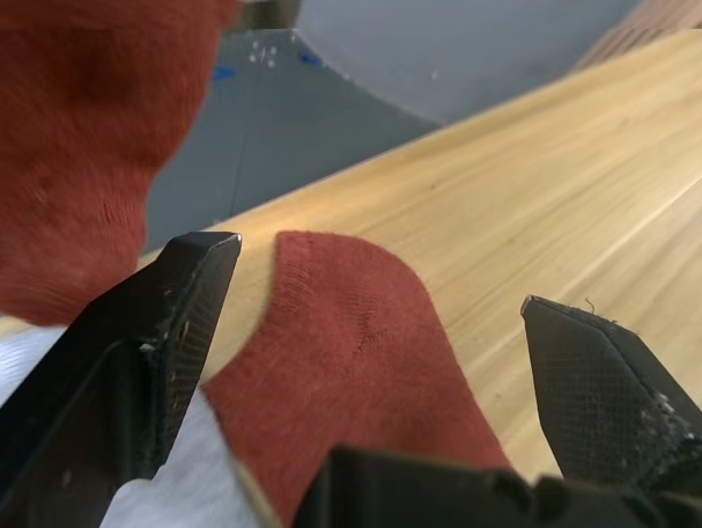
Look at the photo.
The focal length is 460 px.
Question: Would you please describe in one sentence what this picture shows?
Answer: A close-up view past a gripper's two fingers shows a piece of red fabric lying on a pale wooden surface, with more red fabric at the upper left and a grey area in the background.

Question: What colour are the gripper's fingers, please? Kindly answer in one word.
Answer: Black

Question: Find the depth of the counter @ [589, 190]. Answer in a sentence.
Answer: From the lens, the counter @ [589, 190] is about 0.256m away.

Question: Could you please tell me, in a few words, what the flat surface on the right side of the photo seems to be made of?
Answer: Light-coloured wood

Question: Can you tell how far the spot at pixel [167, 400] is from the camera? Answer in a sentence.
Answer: The range from the camera to the spot at pixel [167, 400] is 0.066m.

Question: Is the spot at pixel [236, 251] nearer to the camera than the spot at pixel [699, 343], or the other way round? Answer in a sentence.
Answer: Of the spot at pixel [236, 251] and the spot at pixel [699, 343], the one nearer the lens is the spot at pixel [236, 251].

